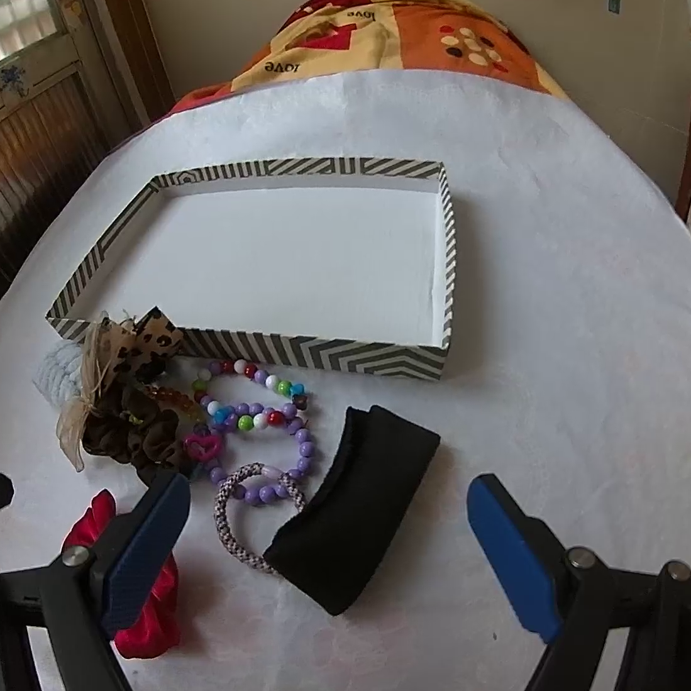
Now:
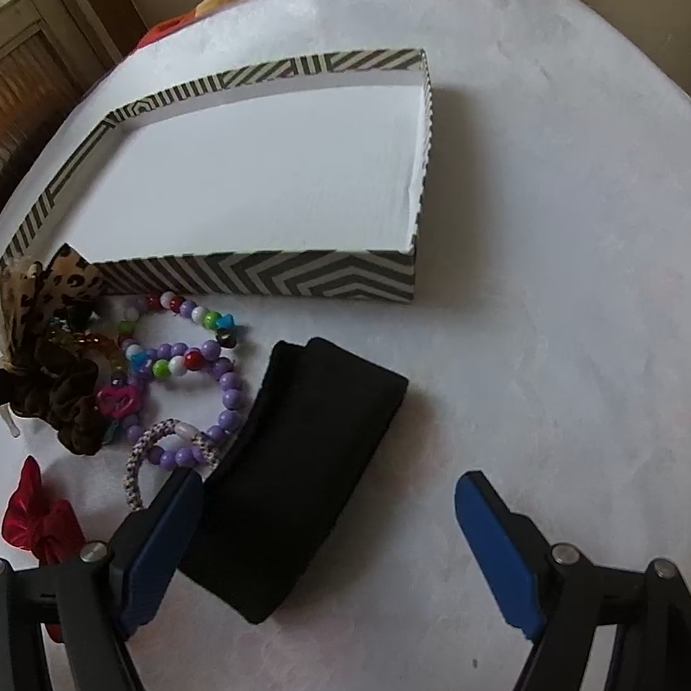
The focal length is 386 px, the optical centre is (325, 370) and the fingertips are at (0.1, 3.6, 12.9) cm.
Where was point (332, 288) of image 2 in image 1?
[382, 369]
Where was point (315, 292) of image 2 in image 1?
[368, 370]
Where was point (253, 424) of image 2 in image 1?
[339, 469]
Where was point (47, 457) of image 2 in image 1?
[117, 491]
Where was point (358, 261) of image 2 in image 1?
[409, 352]
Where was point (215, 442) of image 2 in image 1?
[296, 481]
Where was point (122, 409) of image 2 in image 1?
[207, 453]
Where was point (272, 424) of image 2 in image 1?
[351, 468]
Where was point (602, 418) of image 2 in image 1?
[575, 462]
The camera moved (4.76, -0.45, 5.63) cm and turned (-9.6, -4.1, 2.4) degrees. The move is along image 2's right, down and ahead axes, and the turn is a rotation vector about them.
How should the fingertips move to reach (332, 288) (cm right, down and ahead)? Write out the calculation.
In image 1: (382, 369)
Lens distortion: small
Without the rotation = (382, 369) rotated by (9.6, 4.1, -2.4) degrees = (410, 300)
Shift in x = 410 − 332 = 78 px
Pixels from centre = 410 − 325 = 85 px
Depth = (focal length × move right − pixels from centre × move ahead) ÷ shift = (386 × 4.76 − 85 × 5.63) ÷ 78 = (1837.36 − 478.55) ÷ 78 = 1358.81 ÷ 78 = 17.4 cm
Right of the camera = (x − centre x) × depth ÷ focal length = (332 − 325) × 17.4 ÷ 386 = 0.3 cm
Down from the camera = (y − centre y) × depth ÷ focal length = (288 − 370) × 17.4 ÷ 386 = -3.7 cm
Offset = (right, down, depth) − fingertips = (0.3, -3.7, 17.4) − (0.1, 3.6, 12.9) = (0.2, -7.3, 4.5) cm
Between the fingers? no
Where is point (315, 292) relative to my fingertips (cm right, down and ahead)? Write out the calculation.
In image 1: (368, 370)
Lens distortion: small
Without the rotation = (368, 370) rotated by (9.6, 4.1, -2.4) degrees = (396, 302)
Shift in x = 396 − 315 = 81 px
Pixels from centre = 396 − 325 = 71 px
Depth = (focal length × move right − pixels from centre × move ahead) ÷ shift = (386 × 4.76 − 71 × 5.63) ÷ 81 = (1837.36 − 399.73) ÷ 81 = 1437.63 ÷ 81 = 17.7 cm
Right of the camera = (x − centre x) × depth ÷ focal length = (315 − 325) × 17.7 ÷ 386 = -0.5 cm
Down from the camera = (y − centre y) × depth ÷ focal length = (292 − 370) × 17.7 ÷ 386 = -3.6 cm
Offset = (right, down, depth) − fingertips = (-0.5, -3.6, 17.7) − (0.1, 3.6, 12.9) = (-0.6, -7.2, 4.8) cm
Between the fingers? no
